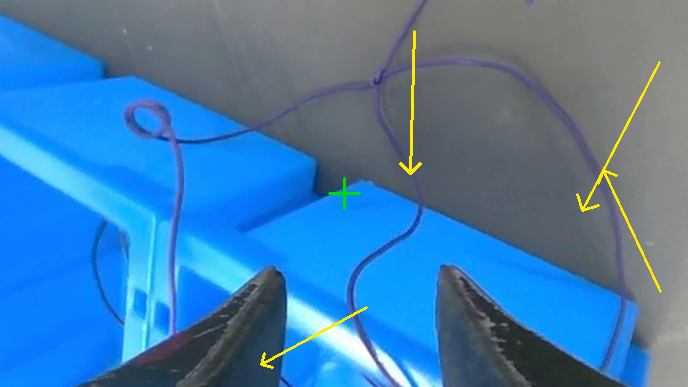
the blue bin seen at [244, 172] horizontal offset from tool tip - left 5.2 centimeters
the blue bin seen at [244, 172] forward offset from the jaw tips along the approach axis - 9.4 centimeters
